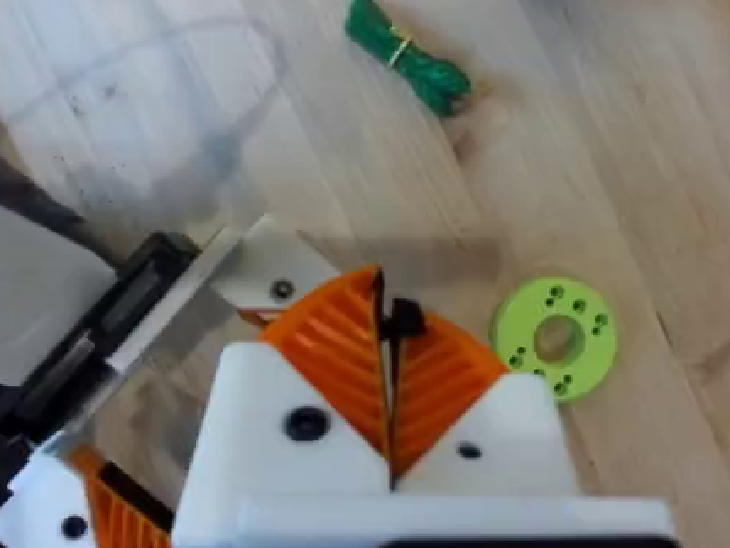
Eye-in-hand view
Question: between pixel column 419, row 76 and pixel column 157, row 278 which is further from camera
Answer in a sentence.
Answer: Of pixel column 419, row 76 and pixel column 157, row 278, the more remote from the camera is pixel column 419, row 76.

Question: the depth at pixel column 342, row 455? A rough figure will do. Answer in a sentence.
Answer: The z-distance from the camera to pixel column 342, row 455 is 13 cm.

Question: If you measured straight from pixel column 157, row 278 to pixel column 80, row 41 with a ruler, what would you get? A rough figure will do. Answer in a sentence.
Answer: Taking depth into account, pixel column 157, row 278 and pixel column 80, row 41 are 27 cm apart.

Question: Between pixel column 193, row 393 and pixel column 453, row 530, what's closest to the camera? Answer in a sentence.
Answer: Of pixel column 193, row 393 and pixel column 453, row 530, the lower depth value goes to pixel column 453, row 530.

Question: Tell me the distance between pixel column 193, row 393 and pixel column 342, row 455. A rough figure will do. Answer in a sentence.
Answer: Pixel column 342, row 455 lies at a distance from pixel column 193, row 393 of about 33 cm.

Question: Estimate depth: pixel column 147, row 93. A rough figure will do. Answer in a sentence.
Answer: Pixel column 147, row 93 has a depth from the camera of 43 cm.

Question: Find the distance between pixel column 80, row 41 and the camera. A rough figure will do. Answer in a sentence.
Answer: From the viewpoint of this photo, pixel column 80, row 41 is 43 cm away.

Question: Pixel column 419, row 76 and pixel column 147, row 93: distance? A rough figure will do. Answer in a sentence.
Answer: From pixel column 419, row 76 to pixel column 147, row 93 it is 19 cm.

